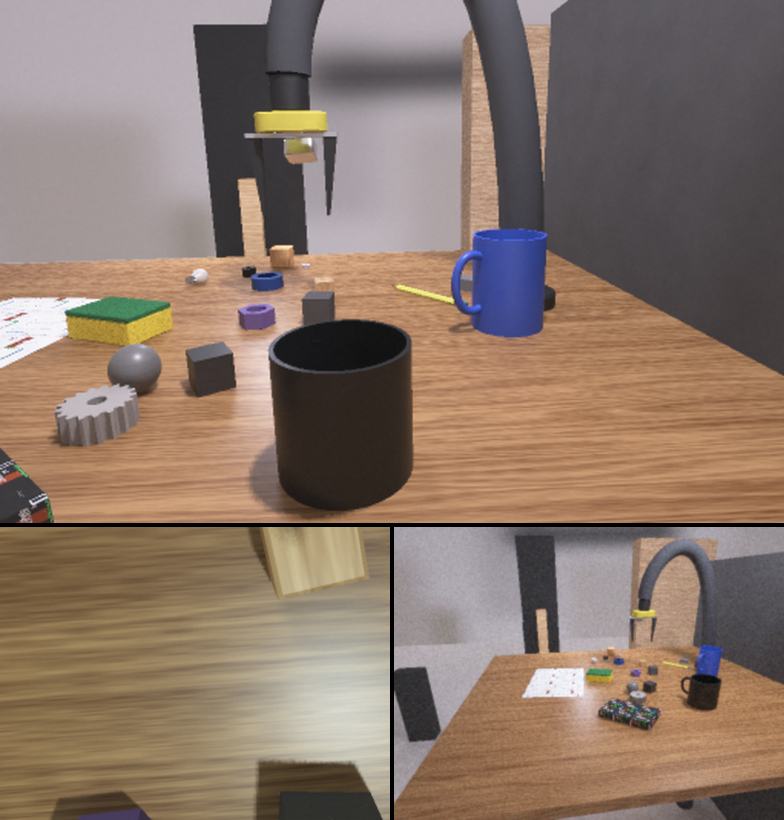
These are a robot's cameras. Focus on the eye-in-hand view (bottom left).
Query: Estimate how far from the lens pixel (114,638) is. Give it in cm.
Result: It's about 20.5 centimeters away.
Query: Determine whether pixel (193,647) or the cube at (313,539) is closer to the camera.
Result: The cube at (313,539) sits closer.
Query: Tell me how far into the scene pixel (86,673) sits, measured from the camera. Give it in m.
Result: Approximately 0.209 meters.
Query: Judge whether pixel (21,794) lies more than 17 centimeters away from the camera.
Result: yes
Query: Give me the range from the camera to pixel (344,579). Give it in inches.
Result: Close to 6.6 inches.
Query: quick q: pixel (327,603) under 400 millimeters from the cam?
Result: yes
